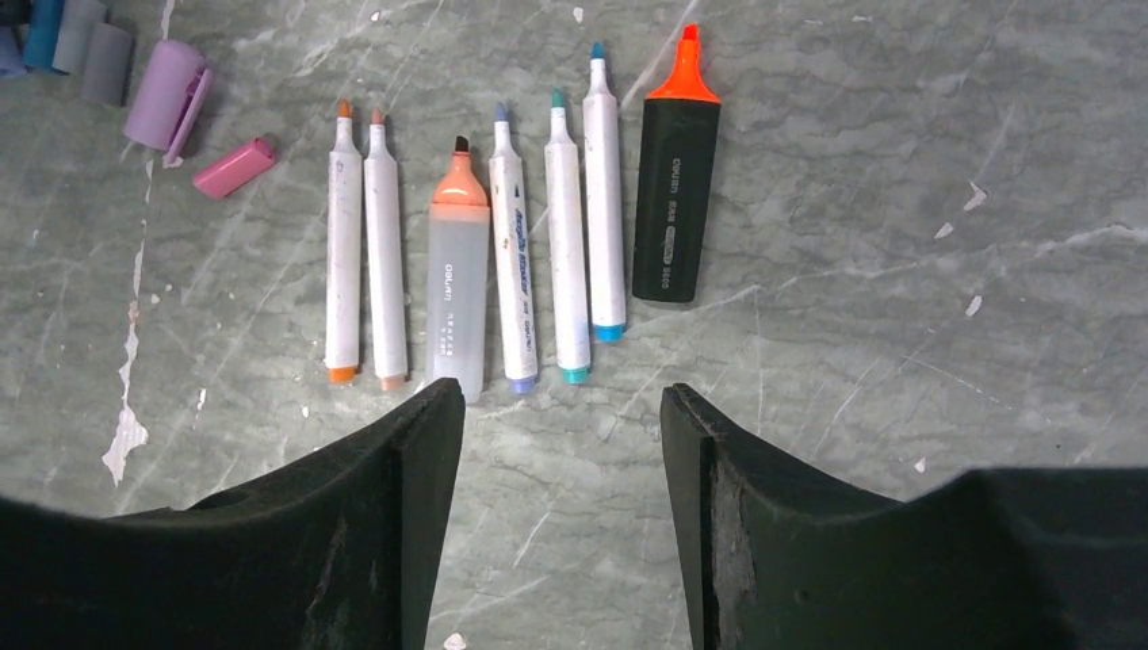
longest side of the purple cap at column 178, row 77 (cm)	4
